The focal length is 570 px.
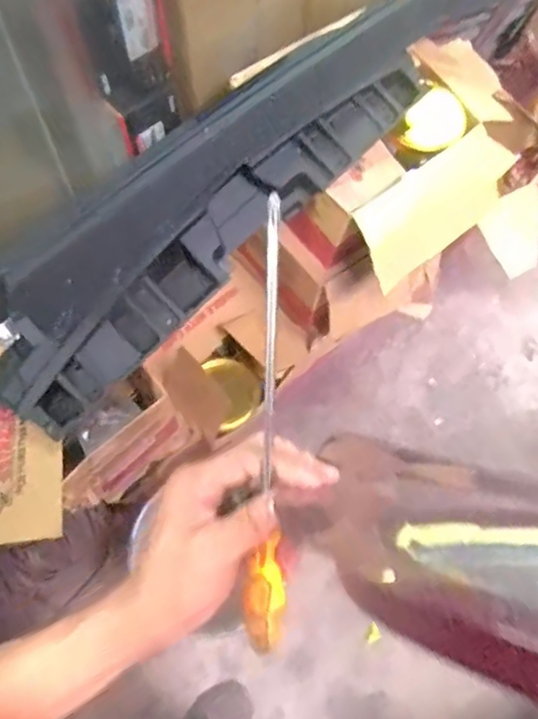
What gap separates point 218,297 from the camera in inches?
50.52

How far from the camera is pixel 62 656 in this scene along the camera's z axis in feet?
1.162

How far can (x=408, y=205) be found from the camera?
954 mm

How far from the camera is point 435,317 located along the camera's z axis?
4.998 ft

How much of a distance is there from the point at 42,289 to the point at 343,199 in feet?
1.688

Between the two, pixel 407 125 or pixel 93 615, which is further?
pixel 407 125

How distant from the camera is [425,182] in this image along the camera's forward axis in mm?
963

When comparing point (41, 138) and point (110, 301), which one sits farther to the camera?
point (41, 138)

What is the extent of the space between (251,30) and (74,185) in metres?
0.439

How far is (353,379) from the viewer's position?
1.466 meters

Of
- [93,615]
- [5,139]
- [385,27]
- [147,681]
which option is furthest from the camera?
[147,681]

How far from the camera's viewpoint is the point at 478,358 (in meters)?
1.495

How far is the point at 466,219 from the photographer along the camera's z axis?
3.382ft

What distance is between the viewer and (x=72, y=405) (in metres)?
0.905

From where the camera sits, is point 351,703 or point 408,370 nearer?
point 351,703

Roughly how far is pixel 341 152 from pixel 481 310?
784 mm

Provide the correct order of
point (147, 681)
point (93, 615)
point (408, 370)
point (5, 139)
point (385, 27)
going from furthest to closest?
point (408, 370), point (147, 681), point (5, 139), point (385, 27), point (93, 615)

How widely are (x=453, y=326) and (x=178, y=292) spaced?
875mm

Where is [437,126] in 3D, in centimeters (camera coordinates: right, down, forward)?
(28.8, -39.7, 95.6)

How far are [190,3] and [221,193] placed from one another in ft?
1.029

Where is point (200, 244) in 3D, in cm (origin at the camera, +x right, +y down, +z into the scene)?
(-10.9, -18.4, 90.7)

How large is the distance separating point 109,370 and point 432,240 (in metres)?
0.594

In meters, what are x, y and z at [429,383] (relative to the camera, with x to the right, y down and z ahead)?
(0.413, 0.060, 1.460)
